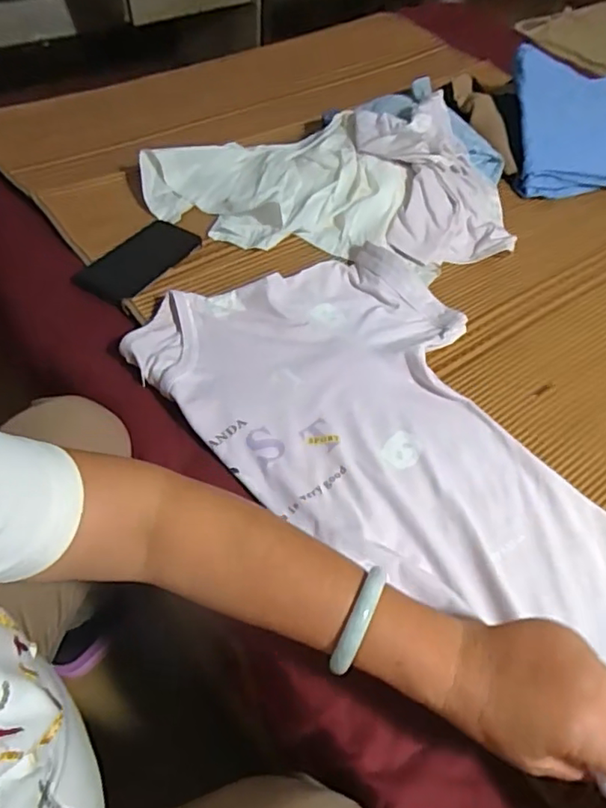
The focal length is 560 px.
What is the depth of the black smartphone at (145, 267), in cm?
72.1
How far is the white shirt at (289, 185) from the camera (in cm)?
81.2
